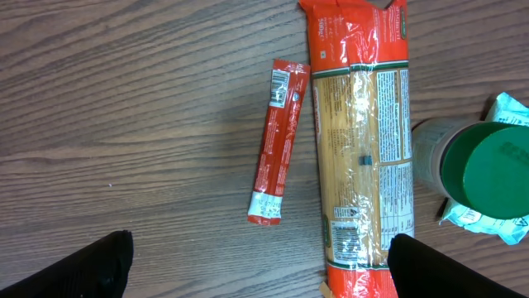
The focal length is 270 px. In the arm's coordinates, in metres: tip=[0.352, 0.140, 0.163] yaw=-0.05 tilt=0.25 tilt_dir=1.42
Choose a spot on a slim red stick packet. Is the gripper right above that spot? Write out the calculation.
Slim red stick packet: pixel (291, 73)
Where the gripper would land: (258, 155)
Error right in the image: about 0.029 m
Error up in the image: about 0.075 m
Image right, in the arm's axes = (cos(yaw), sin(yaw)) = (cos(-0.05), sin(-0.05)) = (0.999, -0.050)
Image up, in the arm's axes = (-sin(yaw), cos(yaw)) = (0.050, 0.999)
Move = error right * image right + error up * image up = 0.029 * (0.999, -0.050) + 0.075 * (0.050, 0.999) = (0.033, 0.073) m
New position = tip + move = (0.352, 0.140) + (0.033, 0.073) = (0.385, 0.213) m
Length of the move = sqrt(0.033^2 + 0.073^2) = 0.080 m
Lined up (within 0.02 m)? 0.080 >= 0.02, so no
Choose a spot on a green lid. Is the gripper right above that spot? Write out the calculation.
Green lid: pixel (485, 165)
Where the gripper would land: (258, 155)
Error right in the image: about 0.152 m
Error up in the image: about 0.010 m (measured in the arm's xy plane; from this camera angle, the point appears below the landing spot)
Image right, in the arm's axes = (cos(yaw), sin(yaw)) = (cos(-0.05), sin(-0.05)) = (0.999, -0.050)
Image up, in the arm's axes = (-sin(yaw), cos(yaw)) = (0.050, 0.999)
Move = error right * image right + error up * image up = 0.152 * (0.999, -0.050) + 0.010 * (0.050, 0.999) = (0.152, 0.002) m
New position = tip + move = (0.352, 0.140) + (0.152, 0.002) = (0.504, 0.142) m
Length of the move = sqrt(0.152^2 + 0.002^2) = 0.152 m
Lined up (within 0.02 m)? 0.152 >= 0.02, so no
